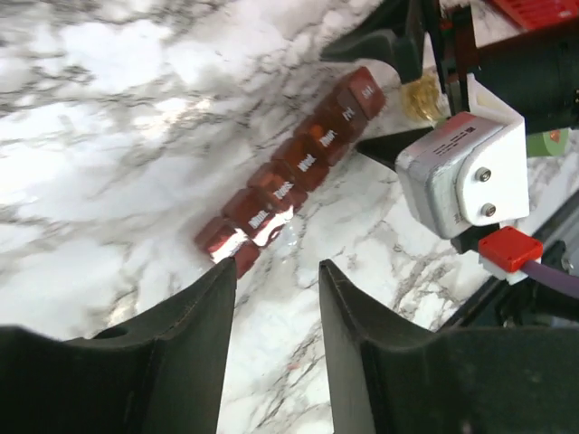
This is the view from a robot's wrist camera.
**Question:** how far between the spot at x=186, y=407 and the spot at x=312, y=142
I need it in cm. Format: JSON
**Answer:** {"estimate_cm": 21.8}

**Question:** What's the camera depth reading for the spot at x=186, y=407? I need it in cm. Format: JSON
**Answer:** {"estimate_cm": 7.8}

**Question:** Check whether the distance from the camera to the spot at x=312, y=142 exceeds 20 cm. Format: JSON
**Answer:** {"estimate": true}

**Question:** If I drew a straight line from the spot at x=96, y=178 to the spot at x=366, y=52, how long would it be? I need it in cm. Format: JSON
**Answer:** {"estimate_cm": 18.2}

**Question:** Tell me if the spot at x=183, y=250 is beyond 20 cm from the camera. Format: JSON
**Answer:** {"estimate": true}

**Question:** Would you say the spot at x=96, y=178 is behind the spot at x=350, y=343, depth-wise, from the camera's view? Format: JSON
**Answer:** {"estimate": true}

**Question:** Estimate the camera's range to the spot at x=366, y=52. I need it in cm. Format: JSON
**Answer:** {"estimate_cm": 21.5}

